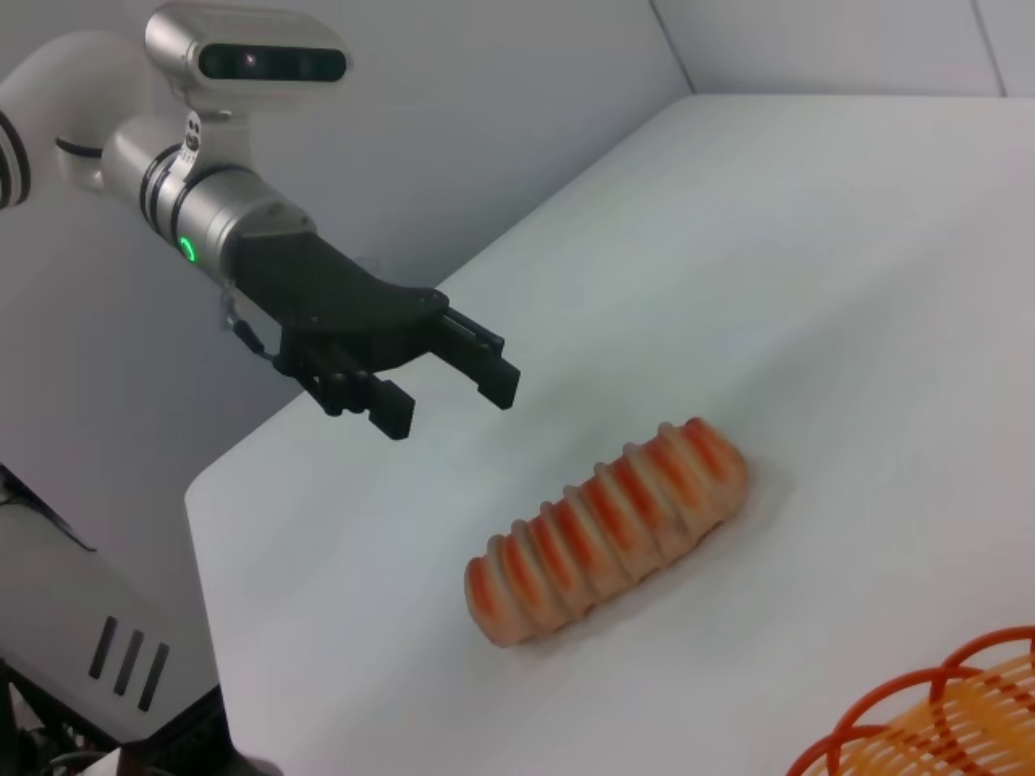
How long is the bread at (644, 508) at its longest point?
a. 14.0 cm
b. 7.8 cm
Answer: a
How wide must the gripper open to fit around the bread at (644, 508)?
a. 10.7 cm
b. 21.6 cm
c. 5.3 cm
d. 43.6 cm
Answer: c
